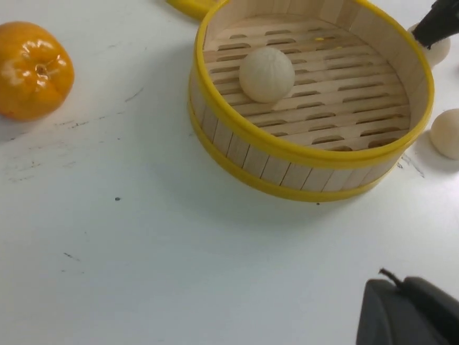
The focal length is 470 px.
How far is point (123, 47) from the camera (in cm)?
49.3
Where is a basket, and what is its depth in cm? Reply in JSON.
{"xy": [292, 153], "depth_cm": 36.3}
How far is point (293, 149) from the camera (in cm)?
36.2
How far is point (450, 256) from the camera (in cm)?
41.5
